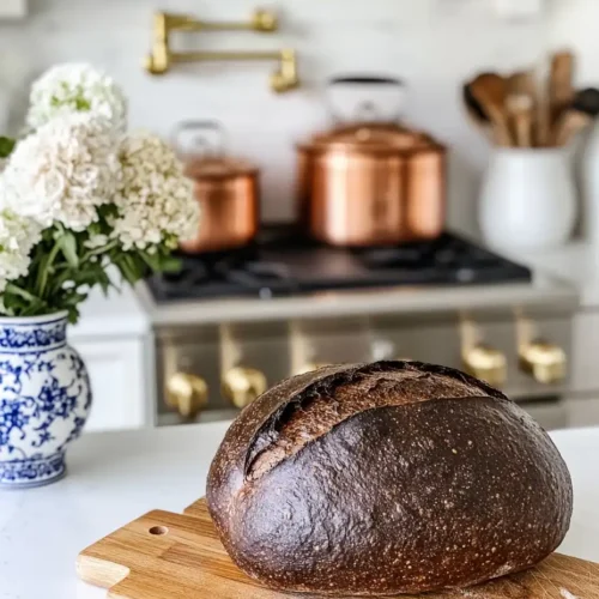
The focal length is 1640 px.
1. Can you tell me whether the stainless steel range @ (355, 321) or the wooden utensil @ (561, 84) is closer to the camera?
The stainless steel range
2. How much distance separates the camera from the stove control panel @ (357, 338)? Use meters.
About 2.574 meters
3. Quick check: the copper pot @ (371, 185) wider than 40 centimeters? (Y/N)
N
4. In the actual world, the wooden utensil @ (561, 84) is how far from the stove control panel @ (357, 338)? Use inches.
About 29.6 inches
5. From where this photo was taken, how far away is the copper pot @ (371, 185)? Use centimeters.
About 284.0 centimeters
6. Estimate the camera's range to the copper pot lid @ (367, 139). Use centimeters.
About 285.0 centimeters
